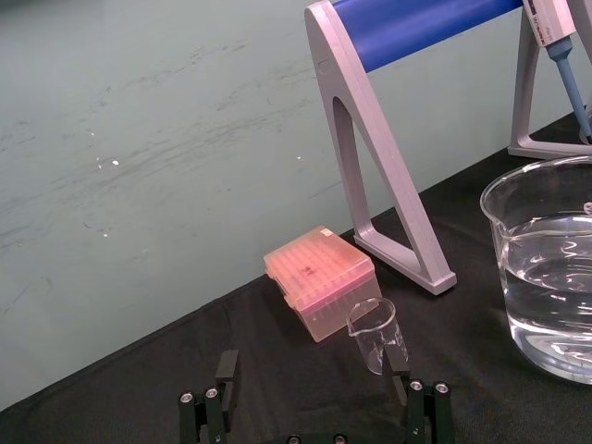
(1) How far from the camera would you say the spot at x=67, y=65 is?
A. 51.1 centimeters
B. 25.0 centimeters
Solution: A
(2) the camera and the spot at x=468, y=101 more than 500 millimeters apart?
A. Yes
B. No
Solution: A
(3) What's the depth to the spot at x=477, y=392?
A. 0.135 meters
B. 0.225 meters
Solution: B
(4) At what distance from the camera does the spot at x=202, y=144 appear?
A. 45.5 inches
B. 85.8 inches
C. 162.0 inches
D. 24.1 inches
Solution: D
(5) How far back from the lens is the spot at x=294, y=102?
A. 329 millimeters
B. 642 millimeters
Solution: B
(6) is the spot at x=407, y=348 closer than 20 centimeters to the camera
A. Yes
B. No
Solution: B
